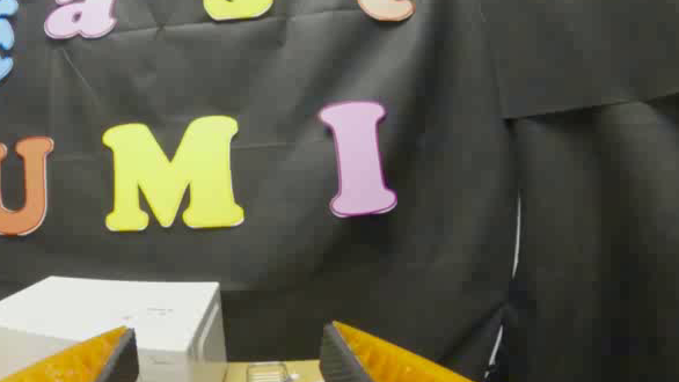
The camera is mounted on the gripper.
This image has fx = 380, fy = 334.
Query: Report the depth value at the point at <66, 53>. Report lengths in m. No need to be exact.
Result: roughly 0.75m
Query: How far from the camera would you say the point at <455, 117> is? Report lengths in m. No need to be exact.
Result: roughly 0.94m
Query: how far away is the point at <240, 214> from the camera in this shot
Report lengths in m. No need to be exact.
Result: roughly 0.88m
Query: What's the distance from my viewpoint to the point at <306, 170>? Report lengths in m. No need to be exact.
Result: roughly 0.89m
Query: Find the depth of the point at <100, 130>. Report lengths in m. No need to be exact.
Result: roughly 0.80m
Query: Depth reading at the point at <231, 94>? Report lengths in m. No need to be exact.
Result: roughly 0.87m
Query: distance camera the point at <270, 330>
Report lengths in m. No need to be exact.
Result: roughly 0.89m
